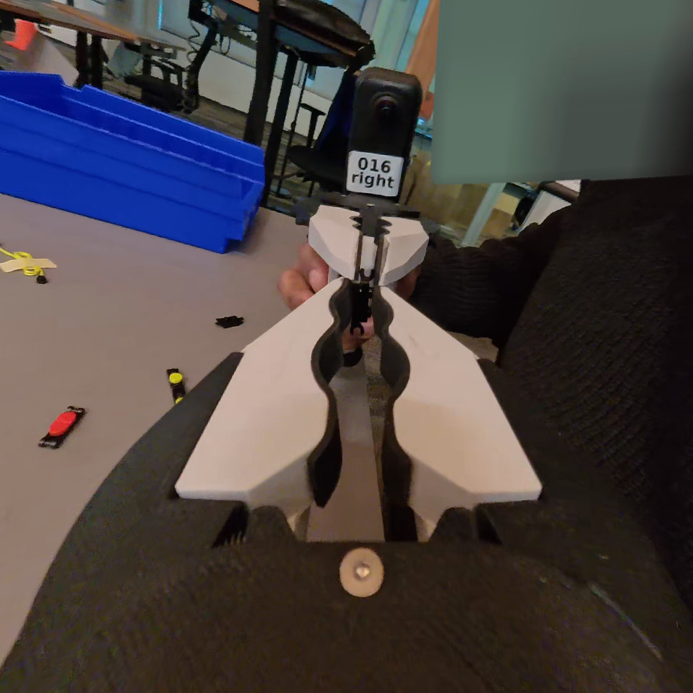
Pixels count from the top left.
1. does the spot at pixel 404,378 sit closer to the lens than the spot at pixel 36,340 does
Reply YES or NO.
YES
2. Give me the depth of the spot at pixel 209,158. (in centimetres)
56.7
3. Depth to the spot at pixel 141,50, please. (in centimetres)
337.8
